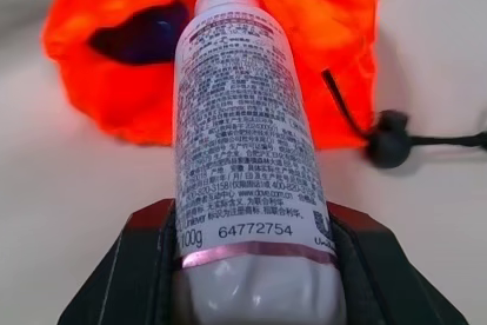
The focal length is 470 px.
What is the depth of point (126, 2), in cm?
15.9
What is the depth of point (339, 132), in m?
0.17
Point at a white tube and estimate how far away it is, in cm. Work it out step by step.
Location: (238, 104)
Edge pixels: (175, 188), (321, 188)
Size in the image = 321 - 175 = 146 px
Physical size ≈ 2.7 cm
Distance = focal length * physical size / size in the image = 470 * 2.7 / 146 = 8.7 cm
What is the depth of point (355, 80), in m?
0.16
